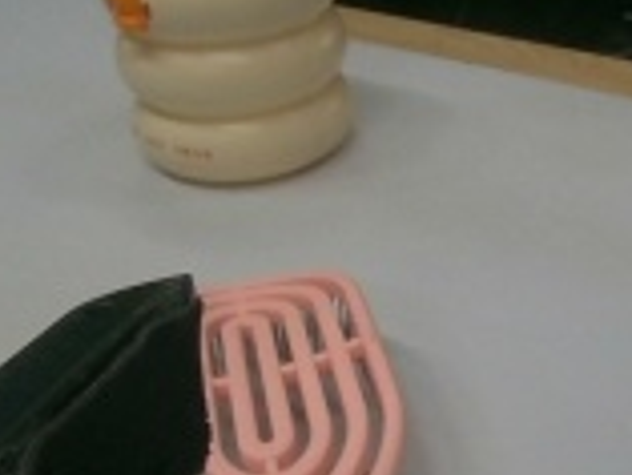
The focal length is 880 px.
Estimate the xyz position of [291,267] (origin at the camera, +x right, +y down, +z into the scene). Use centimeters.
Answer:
(-0.8, 1.2, 34.9)

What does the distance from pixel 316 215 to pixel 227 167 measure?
0.156 ft

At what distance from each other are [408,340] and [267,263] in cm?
7.6

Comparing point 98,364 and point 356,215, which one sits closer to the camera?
point 98,364

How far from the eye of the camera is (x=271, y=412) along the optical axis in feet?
0.775

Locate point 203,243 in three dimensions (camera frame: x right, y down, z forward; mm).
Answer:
(-44, 3, 372)

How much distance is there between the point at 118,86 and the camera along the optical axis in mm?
528

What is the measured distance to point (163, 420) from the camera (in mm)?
86

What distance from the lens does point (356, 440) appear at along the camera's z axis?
22.2cm

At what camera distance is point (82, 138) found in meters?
0.469

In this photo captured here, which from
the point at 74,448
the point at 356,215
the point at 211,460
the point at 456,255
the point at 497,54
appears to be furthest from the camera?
the point at 497,54

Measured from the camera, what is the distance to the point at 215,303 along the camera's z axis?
0.286 m

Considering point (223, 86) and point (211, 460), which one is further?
point (223, 86)

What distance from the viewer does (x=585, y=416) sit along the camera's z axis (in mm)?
260

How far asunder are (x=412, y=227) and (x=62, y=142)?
0.651 feet

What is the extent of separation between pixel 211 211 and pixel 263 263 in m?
0.051

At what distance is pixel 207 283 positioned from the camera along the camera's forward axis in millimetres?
347

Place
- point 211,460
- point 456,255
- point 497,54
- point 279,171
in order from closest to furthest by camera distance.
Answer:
1. point 211,460
2. point 456,255
3. point 279,171
4. point 497,54

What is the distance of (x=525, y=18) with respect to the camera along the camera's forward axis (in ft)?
6.004

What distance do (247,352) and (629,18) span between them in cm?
197.5

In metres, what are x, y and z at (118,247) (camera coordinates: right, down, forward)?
(-0.078, 0.005, 0.377)

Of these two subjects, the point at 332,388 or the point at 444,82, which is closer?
the point at 332,388

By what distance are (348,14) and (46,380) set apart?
616 millimetres
